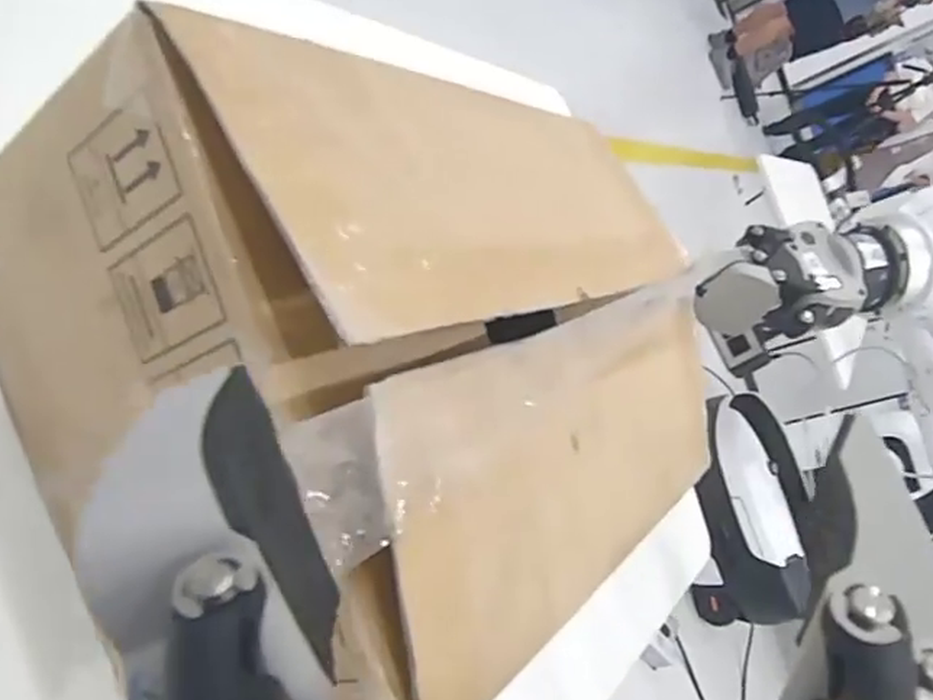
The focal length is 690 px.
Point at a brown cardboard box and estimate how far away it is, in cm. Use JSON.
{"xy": [300, 215], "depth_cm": 19.1}
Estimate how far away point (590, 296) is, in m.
0.314
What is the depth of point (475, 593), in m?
0.227
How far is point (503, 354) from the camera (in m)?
0.255
